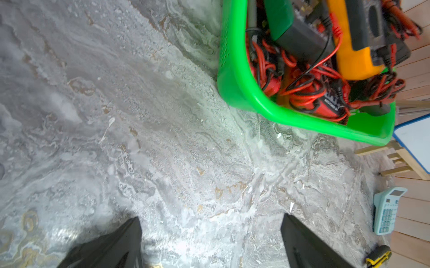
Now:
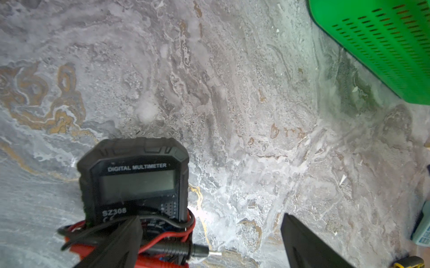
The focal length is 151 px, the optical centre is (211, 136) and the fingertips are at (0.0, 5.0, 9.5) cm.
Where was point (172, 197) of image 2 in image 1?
out of view
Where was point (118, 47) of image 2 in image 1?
[71, 181]
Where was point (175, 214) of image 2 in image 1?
out of view
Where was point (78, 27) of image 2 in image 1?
[36, 179]
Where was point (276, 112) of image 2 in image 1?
[216, 177]
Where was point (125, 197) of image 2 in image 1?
out of view
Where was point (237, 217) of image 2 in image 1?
out of view
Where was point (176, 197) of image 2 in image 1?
out of view
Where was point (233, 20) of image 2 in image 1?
[164, 127]
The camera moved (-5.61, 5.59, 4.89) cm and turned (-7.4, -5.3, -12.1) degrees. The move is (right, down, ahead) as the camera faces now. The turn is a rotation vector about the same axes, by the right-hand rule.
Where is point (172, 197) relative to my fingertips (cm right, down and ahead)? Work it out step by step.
Match in image 1: out of view, so can't triangulate
Depth ≈ 9.8 cm
Right of the camera ≈ -2.5 cm
Down from the camera ≈ 3.7 cm
Offset = (right, down, depth) - fingertips = (-2.5, 3.7, 9.8) - (0.0, 5.0, 9.5) = (-2.5, -1.3, 0.3) cm
Would the fingertips close on that exact spot? maybe
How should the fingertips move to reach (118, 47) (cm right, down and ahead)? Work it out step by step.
Match in image 1: (71, 181)
Lens distortion: small, but non-square pixels can throw off triangulation
Depth ≈ 11.2 cm
Right of the camera ≈ -6.9 cm
Down from the camera ≈ -6.3 cm
Offset = (right, down, depth) - fingertips = (-6.9, -6.3, 11.2) - (0.0, 5.0, 9.5) = (-6.9, -11.3, 1.7) cm
Would the fingertips close on that exact spot? no
